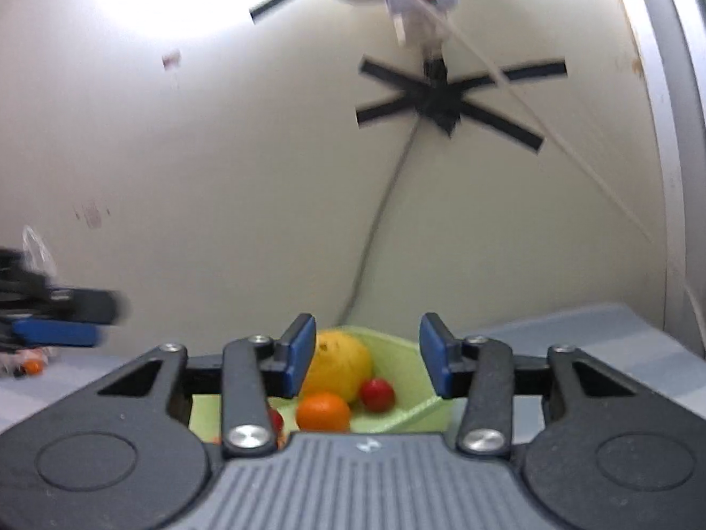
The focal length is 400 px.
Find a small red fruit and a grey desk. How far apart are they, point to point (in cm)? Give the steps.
Small red fruit: at (376, 394), depth ≈ 27.7 cm
Grey desk: at (661, 362), depth ≈ 23.6 cm
Difference across the image ≈ 22.4 cm
Depth difference = 27.7 − 23.6 = 4.1 cm
Distance = √(difference across the image² + depth difference²) = √(22.4² + 4.1²) = 22.8 cm
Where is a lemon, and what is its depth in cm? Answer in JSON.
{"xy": [340, 364], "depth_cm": 28.3}
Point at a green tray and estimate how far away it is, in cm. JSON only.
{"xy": [402, 350], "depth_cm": 28.5}
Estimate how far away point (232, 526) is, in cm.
3.9
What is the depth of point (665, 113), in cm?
32.7
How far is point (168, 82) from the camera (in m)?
0.447
